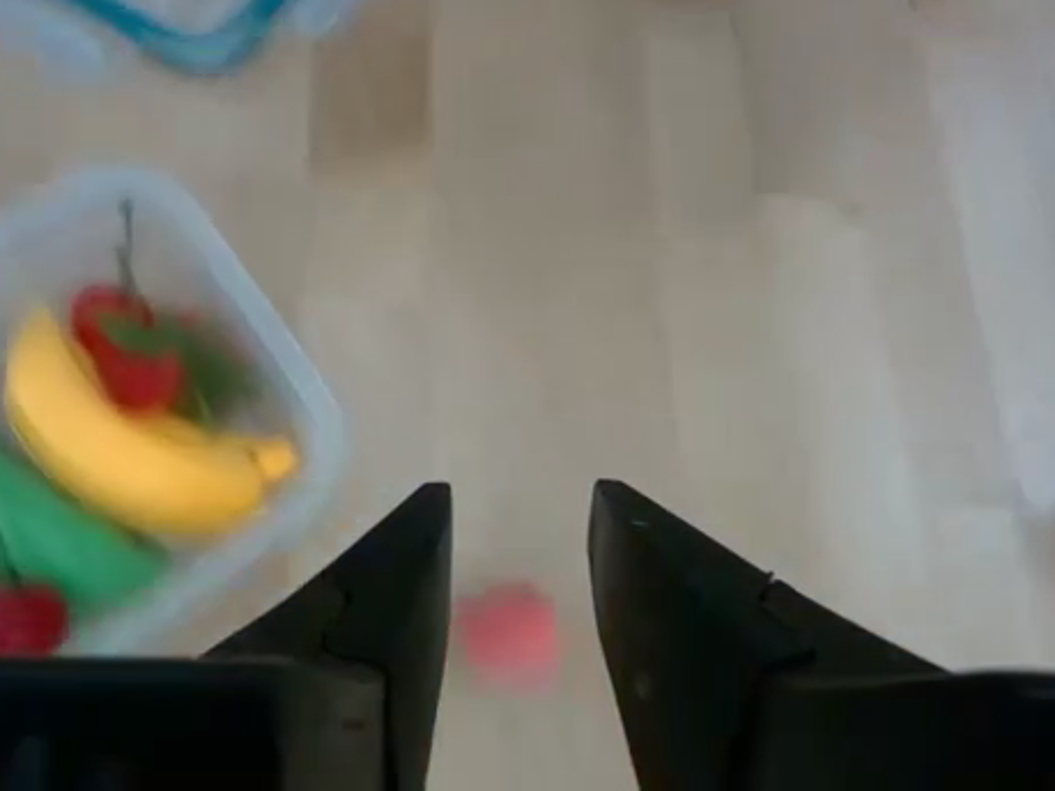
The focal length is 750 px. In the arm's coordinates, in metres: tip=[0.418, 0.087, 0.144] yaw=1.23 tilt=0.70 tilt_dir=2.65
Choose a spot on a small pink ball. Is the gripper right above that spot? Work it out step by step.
Small pink ball: at (511, 638)
Going straight down, the gripper lands at: (432, 589)
Gap right in the picture ≈ 0.024 m
Gap up in the picture ≈ -0.016 m
Picture right, in the arm's axes = (cos(yaw), sin(yaw)) = (cos(1.23), sin(1.23)) = (0.334, 0.942)
Picture up, in the arm's axes = (-sin(yaw), cos(yaw)) = (-0.942, 0.334)
Move = gap right × picture right + gap up × picture up = 0.024 × (0.334, 0.942) + (-0.016) × (-0.942, 0.334) = (0.023, 0.017) m
New position = tip + move = (0.418, 0.087) + (0.023, 0.017) = (0.441, 0.104) m
Length of the move = √(0.023² + 0.017²) = 0.029 m
Lined up (within 0.02 m)? 0.029 ≥ 0.02, so no
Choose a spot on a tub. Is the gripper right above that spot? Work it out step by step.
Tub: at (299, 401)
Going straight down, the gripper lands at: (432, 589)
Gap right in the picture ≈ -0.046 m
Gap up in the picture ≈ 0.062 m
Picture right, in the arm's axes = (cos(yaw), sin(yaw)) = (cos(1.23), sin(1.23)) = (0.334, 0.942)
Picture up, in the arm's axes = (-sin(yaw), cos(yaw)) = (-0.942, 0.334)
Move = gap right × picture right + gap up × picture up = -0.046 × (0.334, 0.942) + 0.062 × (-0.942, 0.334) = (-0.074, -0.023) m
New position = tip + move = (0.418, 0.087) + (-0.074, -0.023) = (0.344, 0.064) m
Length of the move = √((-0.074)² + (-0.023)²) = 0.077 m
Lined up (within 0.02 m)? 0.077 ≥ 0.02, so no
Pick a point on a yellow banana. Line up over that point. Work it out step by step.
Yellow banana: at (139, 449)
Going straight down, the gripper lands at: (432, 589)
Gap right in the picture ≈ -0.089 m
Gap up in the picture ≈ 0.035 m
Picture right, in the arm's axes = (cos(yaw), sin(yaw)) = (cos(1.23), sin(1.23)) = (0.334, 0.942)
Picture up, in the arm's axes = (-sin(yaw), cos(yaw)) = (-0.942, 0.334)
Move = gap right × picture right + gap up × picture up = -0.089 × (0.334, 0.942) + 0.035 × (-0.942, 0.334) = (-0.063, -0.072) m
New position = tip + move = (0.418, 0.087) + (-0.063, -0.072) = (0.355, 0.015) m
Length of the move = √((-0.063)² + (-0.072)²) = 0.096 m
Lined up to begin with (within 0.02 m)? 0.096 ≥ 0.02, so no
